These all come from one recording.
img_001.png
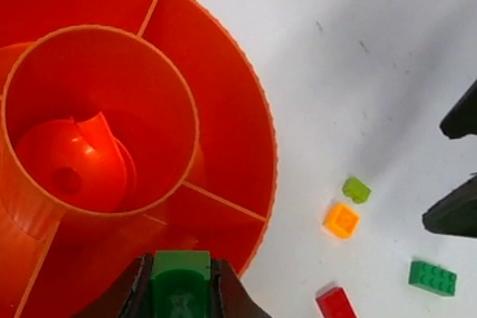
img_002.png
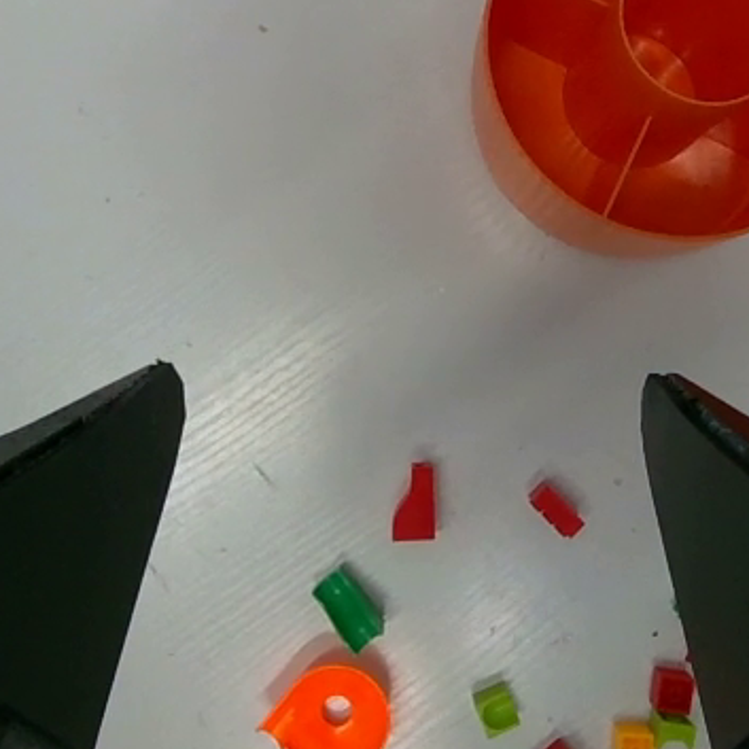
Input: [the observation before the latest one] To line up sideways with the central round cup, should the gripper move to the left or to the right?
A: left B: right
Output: A
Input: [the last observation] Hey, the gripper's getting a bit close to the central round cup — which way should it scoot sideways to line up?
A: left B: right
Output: B
